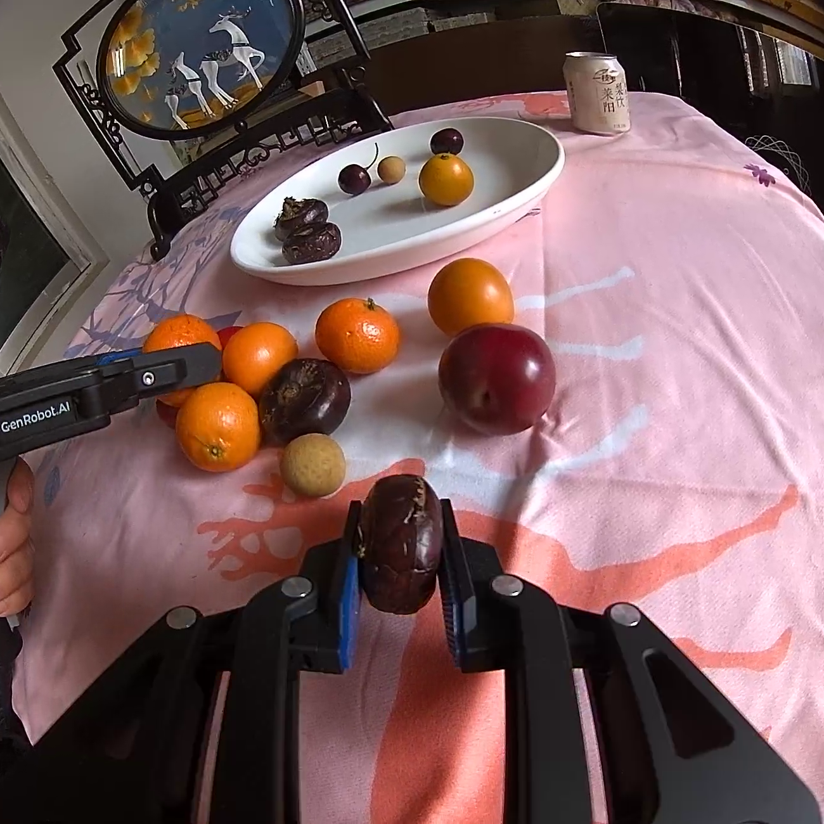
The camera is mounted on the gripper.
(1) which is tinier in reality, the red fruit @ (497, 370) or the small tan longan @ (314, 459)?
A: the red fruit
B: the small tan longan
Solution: B
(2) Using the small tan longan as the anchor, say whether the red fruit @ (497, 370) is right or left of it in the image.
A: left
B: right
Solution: B
